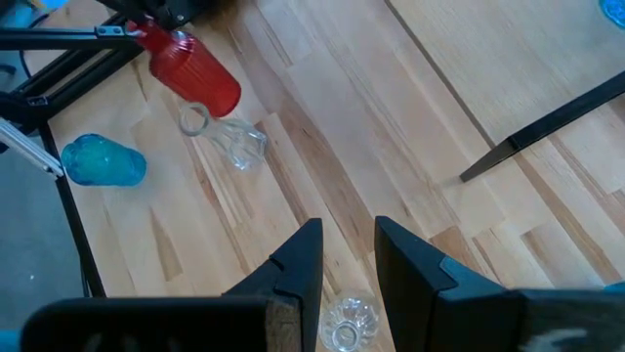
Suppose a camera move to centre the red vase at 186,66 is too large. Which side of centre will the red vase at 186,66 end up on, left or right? right
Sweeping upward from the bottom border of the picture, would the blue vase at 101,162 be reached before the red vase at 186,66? yes
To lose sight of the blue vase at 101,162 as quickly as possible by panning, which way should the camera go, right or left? right
